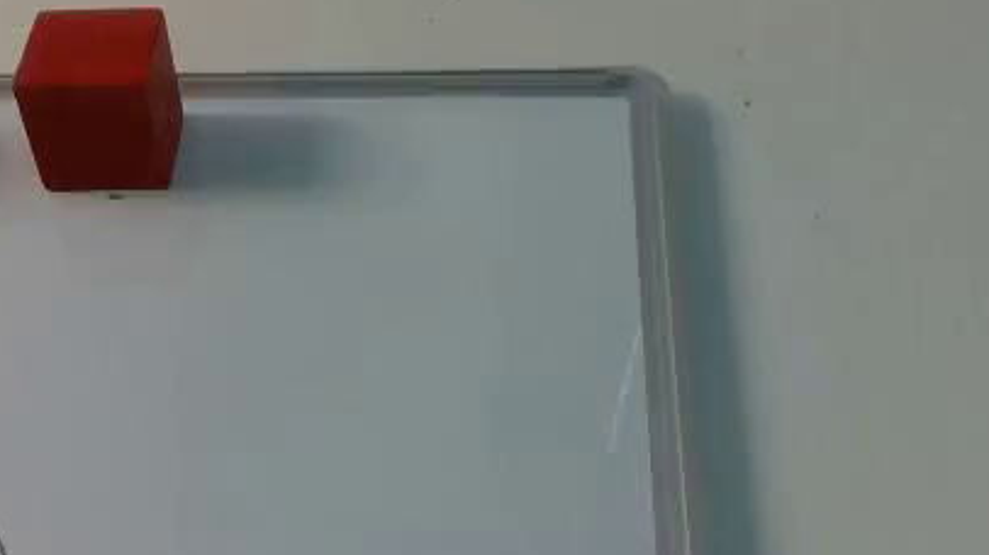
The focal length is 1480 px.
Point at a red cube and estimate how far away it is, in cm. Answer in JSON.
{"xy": [96, 88], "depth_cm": 53.6}
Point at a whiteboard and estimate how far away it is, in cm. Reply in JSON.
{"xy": [291, 424], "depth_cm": 49.0}
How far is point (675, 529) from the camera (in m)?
0.46
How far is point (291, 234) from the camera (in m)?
0.55
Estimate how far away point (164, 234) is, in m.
0.56
